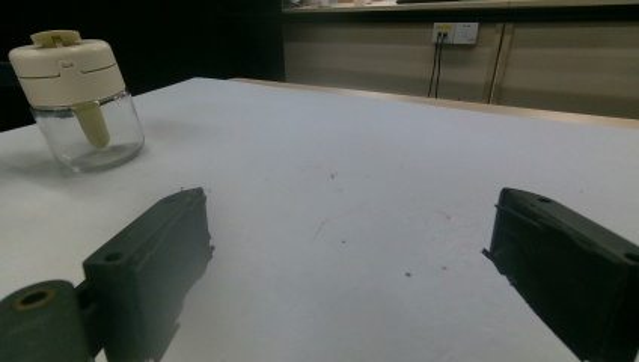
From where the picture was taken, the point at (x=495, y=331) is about 6.1 inches away.
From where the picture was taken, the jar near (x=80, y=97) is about 11.5 inches away.
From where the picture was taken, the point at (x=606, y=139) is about 12.8 inches away.
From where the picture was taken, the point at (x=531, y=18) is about 47.8 inches away.
